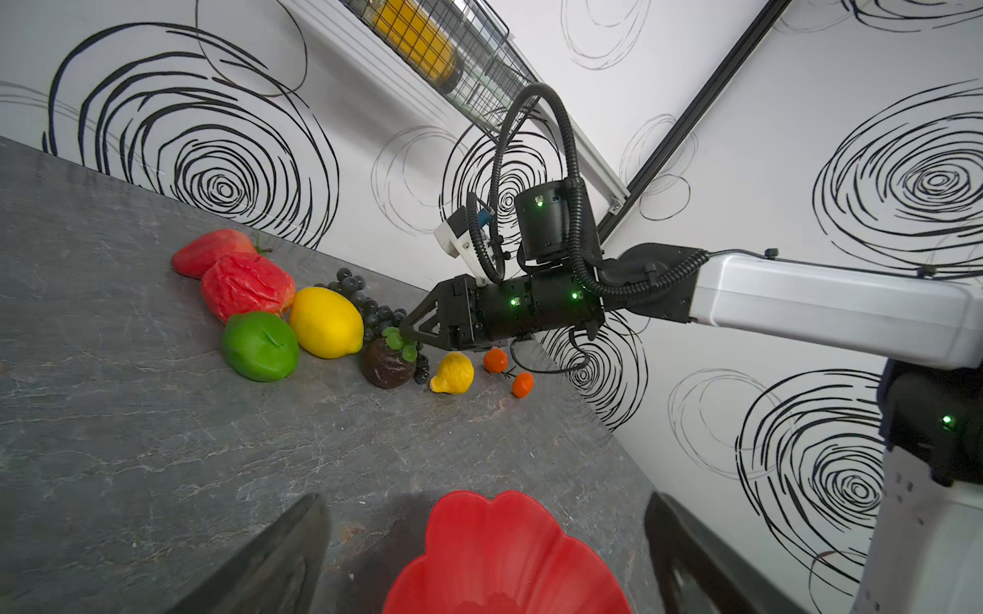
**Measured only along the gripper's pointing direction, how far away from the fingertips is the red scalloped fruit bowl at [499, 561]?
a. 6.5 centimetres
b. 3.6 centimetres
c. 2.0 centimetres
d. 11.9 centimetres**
d.

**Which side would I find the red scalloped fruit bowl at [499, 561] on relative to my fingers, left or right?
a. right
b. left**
a.

